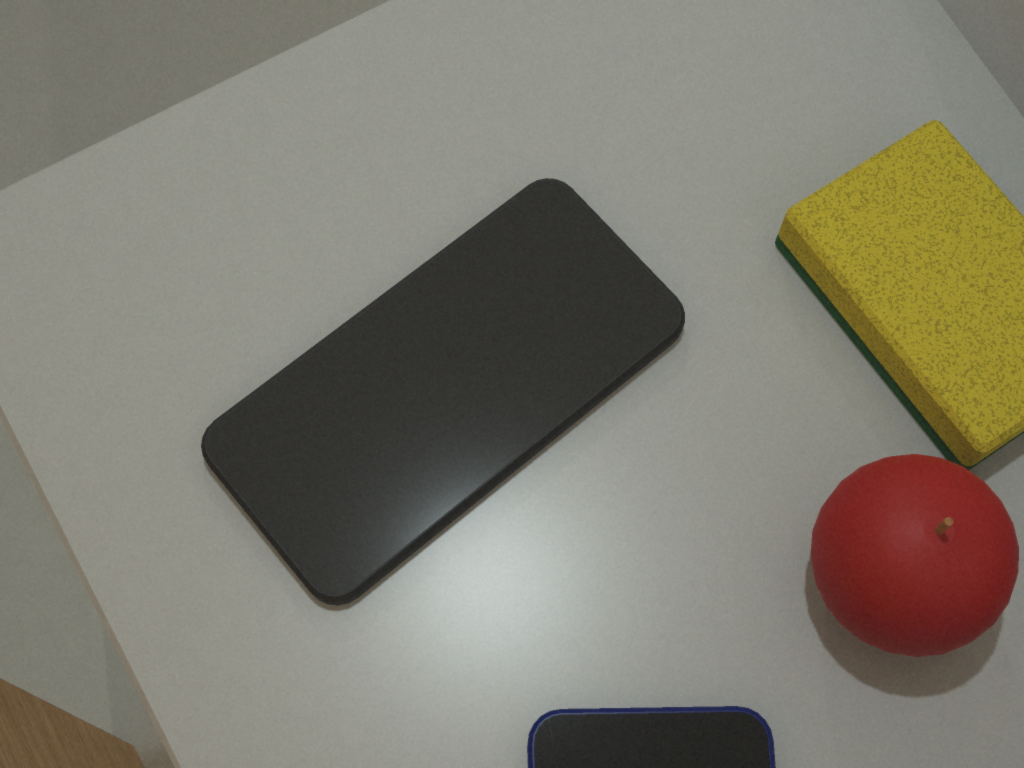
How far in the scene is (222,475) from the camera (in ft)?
1.566

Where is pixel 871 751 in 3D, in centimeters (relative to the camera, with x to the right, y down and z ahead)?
(11.2, 11.5, 45.5)

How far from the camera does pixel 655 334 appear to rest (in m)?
0.495

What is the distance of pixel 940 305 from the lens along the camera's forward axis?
482 millimetres

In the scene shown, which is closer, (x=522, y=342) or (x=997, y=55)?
(x=522, y=342)

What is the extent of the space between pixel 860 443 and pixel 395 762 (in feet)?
0.609

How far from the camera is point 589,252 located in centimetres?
50.6

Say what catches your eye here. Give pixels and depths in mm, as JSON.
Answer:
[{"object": "sponge", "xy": [924, 285], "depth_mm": 484}]

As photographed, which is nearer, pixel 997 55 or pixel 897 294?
pixel 897 294

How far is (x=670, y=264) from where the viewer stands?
0.514 metres

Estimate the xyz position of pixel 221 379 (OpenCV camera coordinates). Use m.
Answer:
(-0.099, -0.002, 0.498)

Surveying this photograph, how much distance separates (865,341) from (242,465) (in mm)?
213

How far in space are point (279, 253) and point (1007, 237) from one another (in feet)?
0.820

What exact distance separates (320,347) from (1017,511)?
239 mm

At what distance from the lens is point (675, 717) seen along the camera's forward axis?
45.0cm

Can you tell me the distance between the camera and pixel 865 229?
0.492 metres

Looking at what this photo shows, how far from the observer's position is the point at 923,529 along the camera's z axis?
422 millimetres
